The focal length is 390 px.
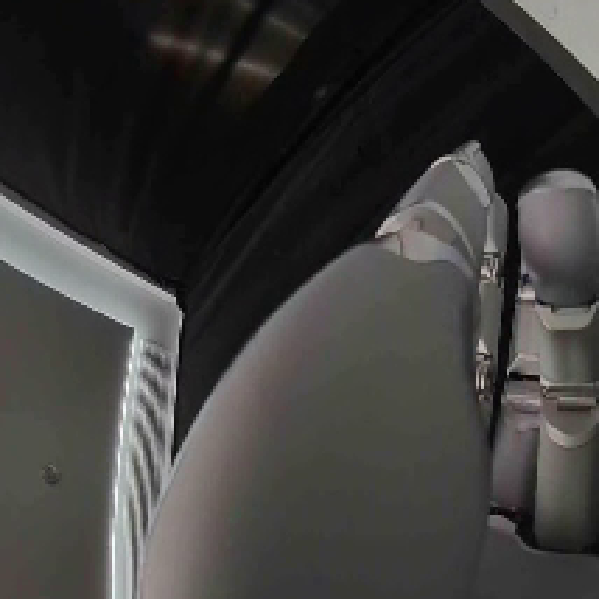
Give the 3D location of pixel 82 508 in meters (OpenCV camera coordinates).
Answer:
(-0.801, 0.574, 1.216)

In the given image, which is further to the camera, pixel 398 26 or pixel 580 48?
pixel 398 26

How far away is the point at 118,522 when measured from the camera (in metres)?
1.28

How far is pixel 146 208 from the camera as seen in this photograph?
1387 millimetres

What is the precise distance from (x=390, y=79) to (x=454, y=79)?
213 mm

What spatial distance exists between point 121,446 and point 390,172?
1.22m

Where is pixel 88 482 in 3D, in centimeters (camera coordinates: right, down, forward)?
(-78.5, 51.1, 125.4)

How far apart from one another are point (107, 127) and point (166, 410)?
0.85 meters

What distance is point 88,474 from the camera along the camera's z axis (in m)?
1.26

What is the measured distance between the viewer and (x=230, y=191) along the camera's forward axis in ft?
4.43

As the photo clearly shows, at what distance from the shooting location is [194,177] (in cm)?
130.9

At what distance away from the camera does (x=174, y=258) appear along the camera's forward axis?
1.57 metres

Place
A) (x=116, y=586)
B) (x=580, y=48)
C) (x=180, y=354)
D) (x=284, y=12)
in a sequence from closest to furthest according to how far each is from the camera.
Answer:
(x=580, y=48)
(x=284, y=12)
(x=116, y=586)
(x=180, y=354)

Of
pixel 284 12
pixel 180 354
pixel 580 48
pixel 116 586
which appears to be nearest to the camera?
pixel 580 48

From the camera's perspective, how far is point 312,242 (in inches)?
39.28

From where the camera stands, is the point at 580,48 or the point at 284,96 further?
the point at 284,96

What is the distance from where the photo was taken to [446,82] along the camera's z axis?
0.75 metres

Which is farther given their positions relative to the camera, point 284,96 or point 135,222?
point 135,222

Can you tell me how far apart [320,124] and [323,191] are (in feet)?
0.69

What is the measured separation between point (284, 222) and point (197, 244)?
0.53 metres

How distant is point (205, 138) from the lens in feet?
3.96

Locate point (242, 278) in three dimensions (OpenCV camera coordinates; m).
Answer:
(-0.188, -0.054, 1.253)

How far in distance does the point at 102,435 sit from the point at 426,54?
56.86 inches
